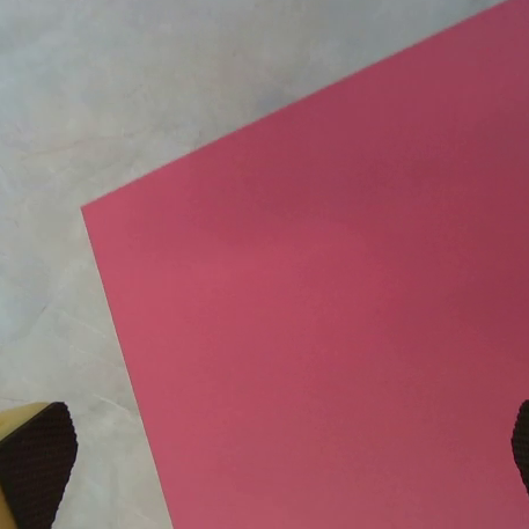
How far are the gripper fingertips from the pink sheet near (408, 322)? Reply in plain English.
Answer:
0.051 m.
